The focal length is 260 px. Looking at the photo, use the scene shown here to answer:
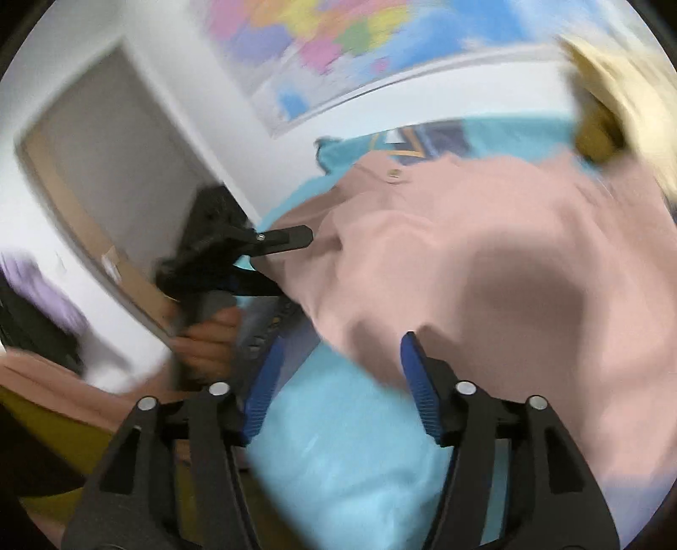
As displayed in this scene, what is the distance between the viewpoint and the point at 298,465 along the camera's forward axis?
0.535ft

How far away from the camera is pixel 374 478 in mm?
133

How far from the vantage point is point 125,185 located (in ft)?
3.359

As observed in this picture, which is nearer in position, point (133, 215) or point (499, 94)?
point (499, 94)

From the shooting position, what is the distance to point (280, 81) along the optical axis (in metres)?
0.518

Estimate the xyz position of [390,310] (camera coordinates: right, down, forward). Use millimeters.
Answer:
(30, 18, 144)

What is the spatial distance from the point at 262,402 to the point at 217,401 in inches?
0.70

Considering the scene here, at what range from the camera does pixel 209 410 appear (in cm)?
5.9

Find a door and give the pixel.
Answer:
(105, 169)

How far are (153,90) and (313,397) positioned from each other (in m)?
1.654

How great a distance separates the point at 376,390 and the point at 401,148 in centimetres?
46.0

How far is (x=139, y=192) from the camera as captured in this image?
108.2 cm

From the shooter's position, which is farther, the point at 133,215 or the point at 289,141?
the point at 133,215

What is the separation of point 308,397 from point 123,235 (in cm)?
150.6

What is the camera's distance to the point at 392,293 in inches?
5.69

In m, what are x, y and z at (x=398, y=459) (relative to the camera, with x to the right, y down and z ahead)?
(0.040, 0.116, 0.135)

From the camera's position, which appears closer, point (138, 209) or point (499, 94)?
point (499, 94)

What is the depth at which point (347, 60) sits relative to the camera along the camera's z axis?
0.380m
